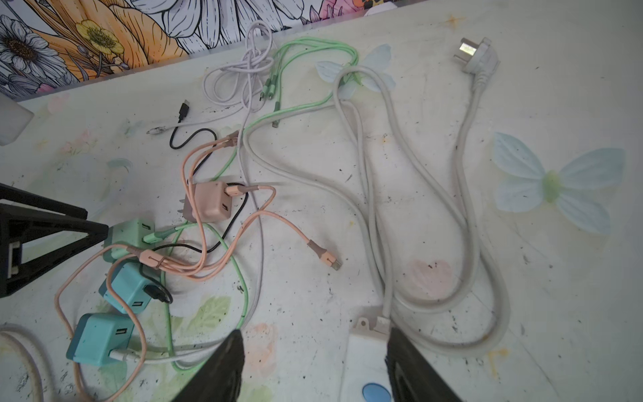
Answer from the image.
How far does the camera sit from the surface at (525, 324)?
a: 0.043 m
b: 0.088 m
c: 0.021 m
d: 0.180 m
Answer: d: 0.180 m
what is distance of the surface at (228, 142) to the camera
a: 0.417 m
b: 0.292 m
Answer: b: 0.292 m
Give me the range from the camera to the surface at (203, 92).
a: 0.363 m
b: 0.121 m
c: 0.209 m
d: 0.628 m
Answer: a: 0.363 m
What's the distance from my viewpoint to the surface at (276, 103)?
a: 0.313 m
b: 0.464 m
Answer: a: 0.313 m
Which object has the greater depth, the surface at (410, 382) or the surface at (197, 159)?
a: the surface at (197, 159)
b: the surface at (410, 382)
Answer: a: the surface at (197, 159)
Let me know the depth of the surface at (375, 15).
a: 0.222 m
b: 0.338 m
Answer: b: 0.338 m
